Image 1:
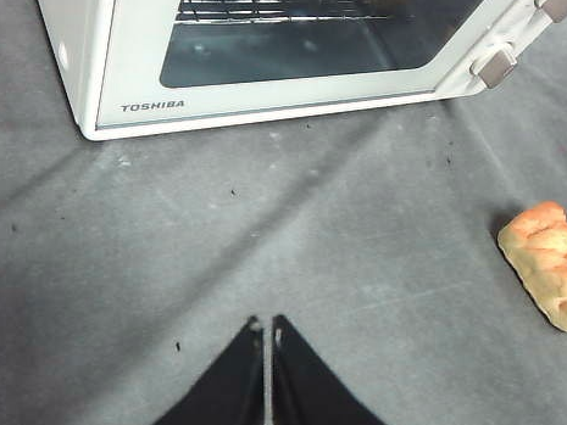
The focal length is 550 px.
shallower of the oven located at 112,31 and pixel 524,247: The oven located at 112,31
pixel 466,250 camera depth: 45.8 centimeters
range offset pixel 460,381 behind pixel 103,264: 5.7 centimeters
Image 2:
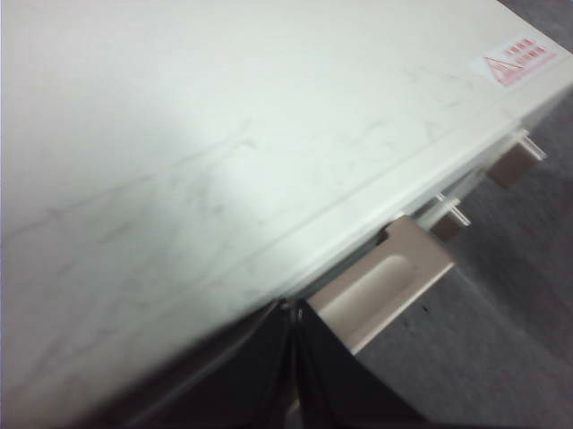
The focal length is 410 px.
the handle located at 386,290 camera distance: 13.9 centimeters
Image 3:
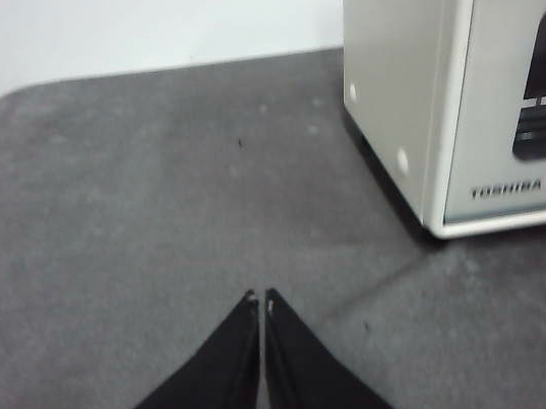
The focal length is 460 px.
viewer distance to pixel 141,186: 40.9 centimeters
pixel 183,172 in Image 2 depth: 13.3 centimeters
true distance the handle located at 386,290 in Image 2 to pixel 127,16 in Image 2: 14.7 centimeters
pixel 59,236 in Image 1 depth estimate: 33.7 centimeters
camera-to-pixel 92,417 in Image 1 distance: 29.8 centimeters
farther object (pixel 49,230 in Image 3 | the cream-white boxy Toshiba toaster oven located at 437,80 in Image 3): Pixel 49,230 in Image 3
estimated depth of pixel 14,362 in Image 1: 29.6 centimeters
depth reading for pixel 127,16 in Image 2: 16.5 centimeters
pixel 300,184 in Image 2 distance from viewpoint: 13.9 centimeters
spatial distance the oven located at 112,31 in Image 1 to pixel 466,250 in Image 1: 32.3 centimeters
